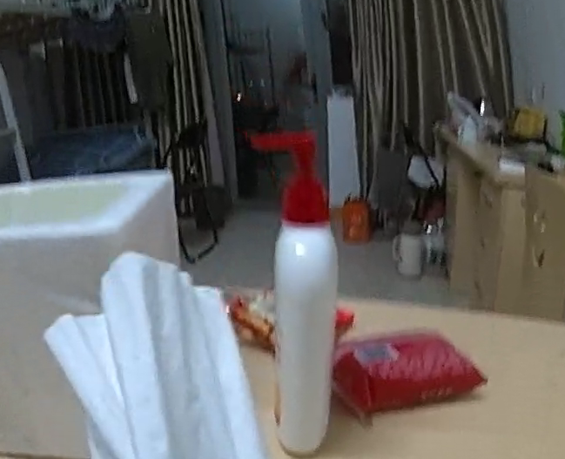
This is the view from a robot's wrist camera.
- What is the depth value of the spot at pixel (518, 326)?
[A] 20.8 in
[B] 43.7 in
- A
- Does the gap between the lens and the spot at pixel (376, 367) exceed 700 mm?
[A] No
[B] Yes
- A
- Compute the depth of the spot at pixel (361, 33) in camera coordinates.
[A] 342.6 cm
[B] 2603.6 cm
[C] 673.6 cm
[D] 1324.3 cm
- A
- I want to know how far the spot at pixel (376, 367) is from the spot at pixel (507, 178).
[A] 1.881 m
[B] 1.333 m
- B
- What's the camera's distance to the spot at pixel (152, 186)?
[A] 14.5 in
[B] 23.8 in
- A
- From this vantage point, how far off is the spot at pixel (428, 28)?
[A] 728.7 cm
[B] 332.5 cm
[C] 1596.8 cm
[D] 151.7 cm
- B
